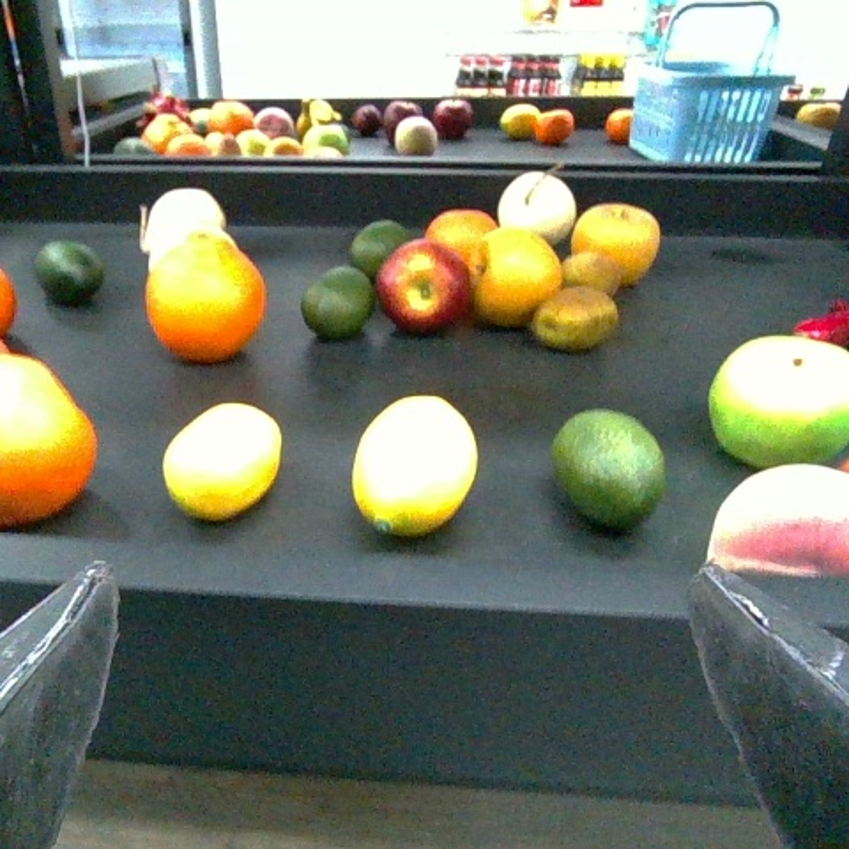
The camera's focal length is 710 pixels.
The lemon has a depth from the camera of 0.37 meters.
Relative to my fingers, the lemon is on my right.
